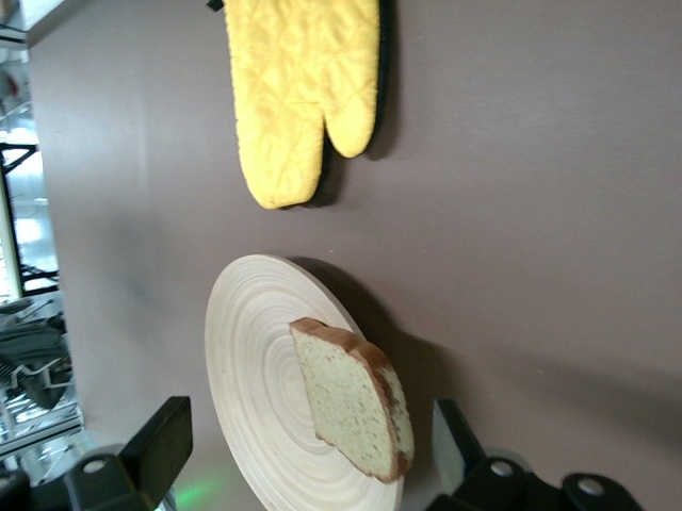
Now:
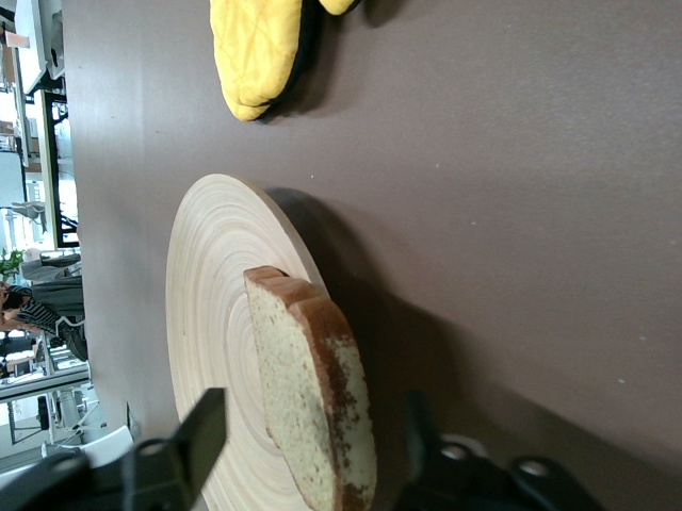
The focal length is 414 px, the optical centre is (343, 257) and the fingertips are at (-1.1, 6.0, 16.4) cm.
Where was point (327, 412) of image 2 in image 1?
[384, 411]
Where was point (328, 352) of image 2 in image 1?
[380, 376]
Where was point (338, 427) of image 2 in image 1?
[392, 418]
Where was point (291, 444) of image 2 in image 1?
[348, 438]
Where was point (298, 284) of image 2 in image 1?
[346, 334]
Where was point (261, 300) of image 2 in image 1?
[314, 345]
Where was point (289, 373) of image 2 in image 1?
[347, 391]
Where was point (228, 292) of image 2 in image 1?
[264, 336]
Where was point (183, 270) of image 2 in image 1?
[221, 322]
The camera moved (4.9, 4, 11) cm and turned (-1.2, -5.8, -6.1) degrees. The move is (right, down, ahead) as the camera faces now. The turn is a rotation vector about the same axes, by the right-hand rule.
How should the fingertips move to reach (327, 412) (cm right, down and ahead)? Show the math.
Same point in image 1: (384, 411)
Lens distortion: small
With the camera's turn undone = (384, 411) rotated by (1.2, 5.8, 6.1) degrees = (410, 409)
Parallax in x = 410 − 327 = 83 px
Pixels from centre = 410 − 343 = 67 px
Depth = (focal length × move right − pixels from centre × move ahead) / parallax = (414 × 4.9 − 67 × 11) / 83 = (2028.6 − 737) / 83 = 1291.6 / 83 = 15.6 cm
Right of the camera = (x − centre x) × depth / focal length = (327 − 343) × 15.6 / 414 = -0.6 cm
Down from the camera = (y − centre y) × depth / focal length = (412 − 257) × 15.6 / 414 = 5.8 cm
From the fingertips = (right, down, depth) − fingertips = (-0.6, 5.8, 15.6) − (-1.1, 6.0, 16.4) = (0.5, -0.2, -0.8) cm
Would closing now pinch that exact spot? yes
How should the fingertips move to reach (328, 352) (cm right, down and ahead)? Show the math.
Same point in image 1: (380, 376)
Lens distortion: small
With the camera's turn undone = (380, 376) rotated by (1.2, 5.8, 6.1) degrees = (410, 374)
Parallax in x = 410 − 328 = 82 px
Pixels from centre = 410 − 343 = 67 px
Depth = (focal length × move right − pixels from centre × move ahead) / parallax = (414 × 4.9 − 67 × 11) / 82 = (2028.6 − 737) / 82 = 1291.6 / 82 = 15.8 cm
Right of the camera = (x − centre x) × depth / focal length = (328 − 343) × 15.8 / 414 = -0.6 cm
Down from the camera = (y − centre y) × depth / focal length = (352 − 257) × 15.8 / 414 = 3.6 cm
From the fingertips = (right, down, depth) − fingertips = (-0.6, 3.6, 15.8) − (-1.1, 6.0, 16.4) = (0.5, -2.4, -0.6) cm
Would closing now pinch that exact spot? no
